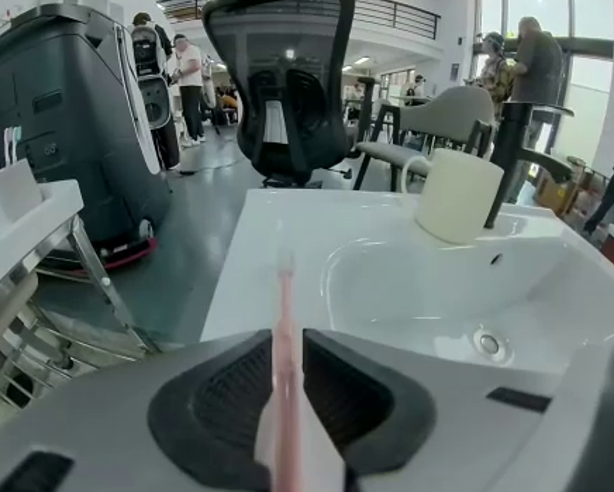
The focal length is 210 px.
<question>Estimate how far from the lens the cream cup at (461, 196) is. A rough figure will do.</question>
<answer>21cm</answer>
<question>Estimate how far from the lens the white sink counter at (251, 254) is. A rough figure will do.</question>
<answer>20cm</answer>
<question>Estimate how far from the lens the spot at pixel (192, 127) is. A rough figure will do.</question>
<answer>249cm</answer>
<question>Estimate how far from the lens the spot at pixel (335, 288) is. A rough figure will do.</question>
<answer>19cm</answer>
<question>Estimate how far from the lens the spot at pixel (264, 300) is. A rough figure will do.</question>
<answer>16cm</answer>
